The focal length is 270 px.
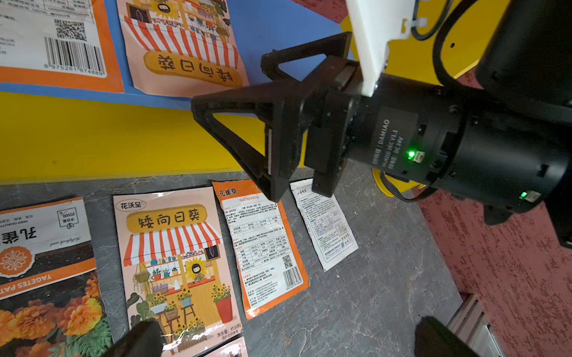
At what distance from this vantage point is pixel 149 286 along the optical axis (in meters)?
0.278

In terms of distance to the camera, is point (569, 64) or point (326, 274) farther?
point (326, 274)

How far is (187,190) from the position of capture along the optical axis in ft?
1.116

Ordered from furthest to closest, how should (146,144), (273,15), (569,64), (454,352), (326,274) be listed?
(326,274)
(273,15)
(146,144)
(569,64)
(454,352)

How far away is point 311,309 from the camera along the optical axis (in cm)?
38.6

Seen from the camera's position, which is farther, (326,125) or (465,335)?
(465,335)

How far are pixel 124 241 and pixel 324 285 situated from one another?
0.936ft

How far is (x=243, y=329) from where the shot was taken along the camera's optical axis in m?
0.319

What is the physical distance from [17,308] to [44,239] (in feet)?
0.176

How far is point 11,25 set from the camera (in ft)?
0.538

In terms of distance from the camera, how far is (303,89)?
0.132m

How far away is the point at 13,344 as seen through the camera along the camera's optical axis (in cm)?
20.9

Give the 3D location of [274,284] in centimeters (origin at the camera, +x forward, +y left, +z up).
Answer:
(36.3, 1.6, -13.5)

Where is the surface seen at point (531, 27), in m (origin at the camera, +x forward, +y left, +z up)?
(0.108, -0.099, 0.057)

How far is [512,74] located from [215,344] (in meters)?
0.330

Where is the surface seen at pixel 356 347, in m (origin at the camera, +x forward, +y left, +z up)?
(0.406, -0.108, -0.242)

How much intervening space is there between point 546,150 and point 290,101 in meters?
0.127

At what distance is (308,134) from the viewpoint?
0.486 ft

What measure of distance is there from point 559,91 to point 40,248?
1.207 feet

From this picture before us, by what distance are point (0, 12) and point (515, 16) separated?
277 mm

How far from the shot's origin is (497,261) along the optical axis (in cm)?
64.8

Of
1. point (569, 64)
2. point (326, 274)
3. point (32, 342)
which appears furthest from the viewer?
point (326, 274)

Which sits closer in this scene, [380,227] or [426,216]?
[380,227]
